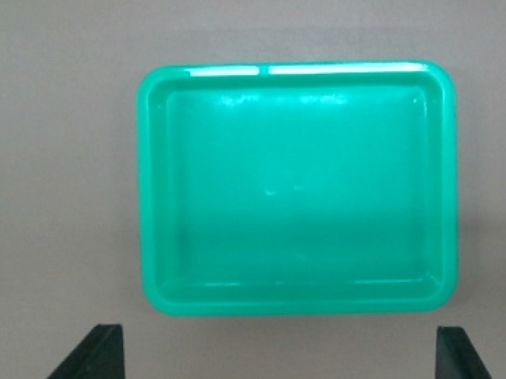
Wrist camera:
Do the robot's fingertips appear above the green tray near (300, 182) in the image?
No.

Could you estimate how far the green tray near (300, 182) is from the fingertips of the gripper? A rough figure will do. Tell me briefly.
Something like 418 mm.

